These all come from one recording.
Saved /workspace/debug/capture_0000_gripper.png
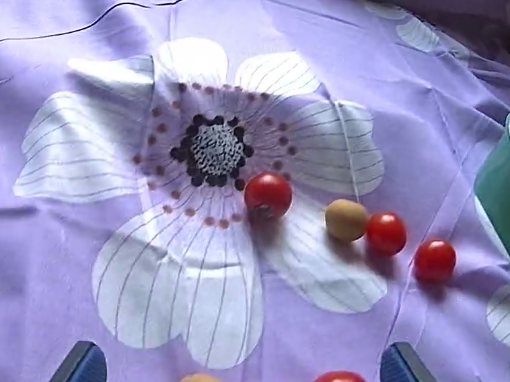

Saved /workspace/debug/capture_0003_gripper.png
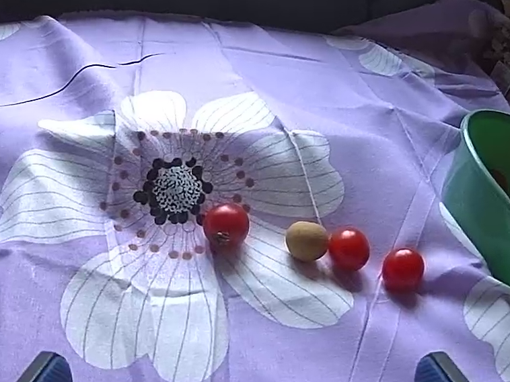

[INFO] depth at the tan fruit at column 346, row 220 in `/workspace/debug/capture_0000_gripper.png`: 24.0 centimeters
